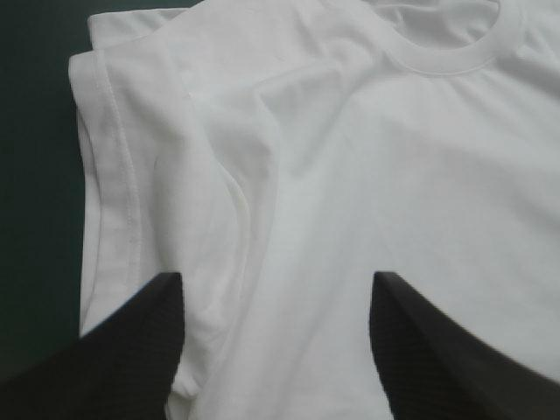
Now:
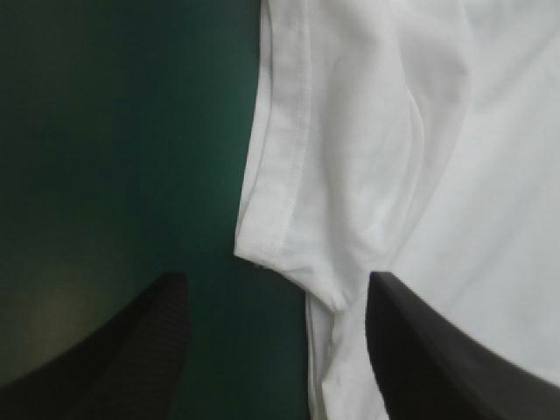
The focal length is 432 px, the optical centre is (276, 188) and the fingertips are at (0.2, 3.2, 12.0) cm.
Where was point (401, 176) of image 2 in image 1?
[234, 248]
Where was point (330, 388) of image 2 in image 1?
out of view
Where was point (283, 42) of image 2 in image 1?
[102, 150]
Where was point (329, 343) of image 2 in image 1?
out of view
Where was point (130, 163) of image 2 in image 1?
out of view
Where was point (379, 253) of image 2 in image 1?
[220, 329]
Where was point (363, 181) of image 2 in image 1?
[196, 265]
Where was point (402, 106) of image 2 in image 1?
[220, 190]
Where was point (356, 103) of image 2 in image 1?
[177, 195]
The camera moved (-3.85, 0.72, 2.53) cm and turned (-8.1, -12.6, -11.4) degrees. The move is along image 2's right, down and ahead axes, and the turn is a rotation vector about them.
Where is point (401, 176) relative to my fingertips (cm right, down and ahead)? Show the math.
Same point in image 1: (234, 248)
Lens distortion: small
Corrected for the turn = (234, 248) rotated by (8.1, 12.6, 11.4) degrees = (324, 187)
Parallax in x = 324 − 401 = -77 px
Pixels from centre = 324 − 276 = 48 px
Depth = (focal length × move right − pixels from centre × move ahead) ÷ parallax = (432 × (-3.85) − 48 × 2.53) ÷ (-77) = (-1663.2 − 121.44) ÷ (-77) = -1784.64 ÷ (-77) = 23.2 cm
Right of the camera = (x − centre x) × depth ÷ focal length = (401 − 276) × 23.2 ÷ 432 = 6.7 cm
Down from the camera = (y − centre y) × depth ÷ focal length = (176 − 188) × 23.2 ÷ 432 = -0.6 cm
From the fingertips = (right, down, depth) − fingertips = (6.7, -0.6, 23.2) − (0.2, 3.2, 12.0) = (6.5, -3.8, 11.2) cm
Between the fingers? no
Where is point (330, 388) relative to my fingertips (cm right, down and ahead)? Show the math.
Same point in image 1: out of view, so can't triangulate
Depth ≈ 20.8 cm
Right of the camera = (x − centre x) × depth ÷ focal length = (330 − 276) × 20.8 ÷ 432 = 2.6 cm
Down from the camera = (y − centre y) × depth ÷ focal length = (388 − 188) × 20.8 ÷ 432 = 9.6 cm
From the fingertips = (right, down, depth) − fingertips = (2.6, 9.6, 20.8) − (0.2, 3.2, 12.0) = (2.4, 6.4, 8.8) cm
Between the fingers? no
